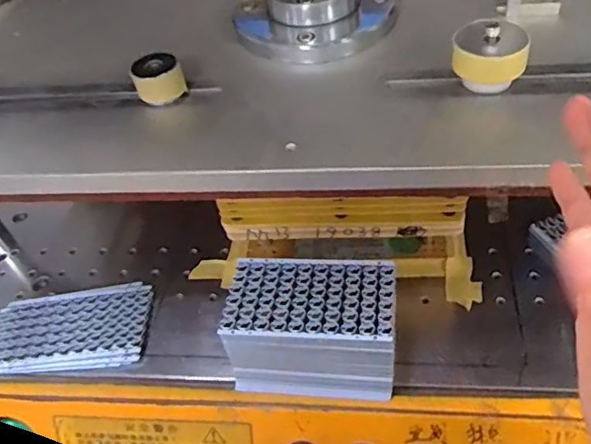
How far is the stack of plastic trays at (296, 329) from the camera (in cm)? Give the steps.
Endpoints: (217, 329), (395, 329)
True size ~ 12.8 cm
Apparent size = 395 - 217 = 178 px
Focal length ~ 550 px
Depth = focal length * true size / apparent size = 550 * 12.8 / 178 = 39.6 cm
